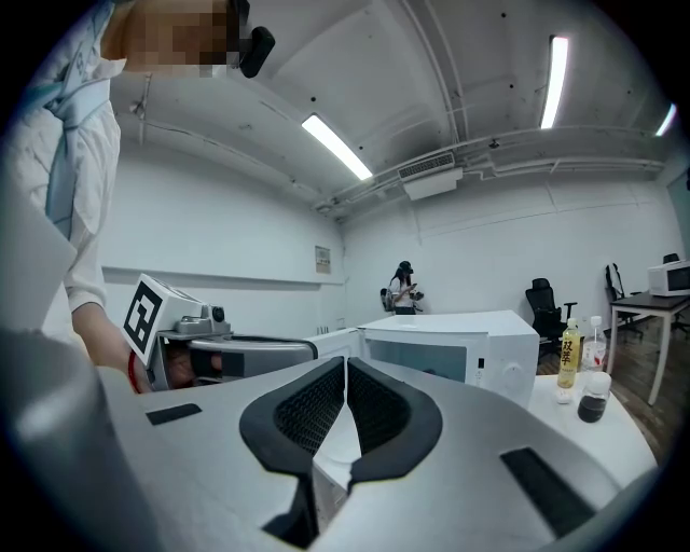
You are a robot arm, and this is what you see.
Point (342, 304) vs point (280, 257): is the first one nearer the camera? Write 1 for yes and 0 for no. 0
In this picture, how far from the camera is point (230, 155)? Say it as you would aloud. One hundred sixty-eight centimetres
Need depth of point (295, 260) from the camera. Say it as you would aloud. Two hundred seventy-seven centimetres
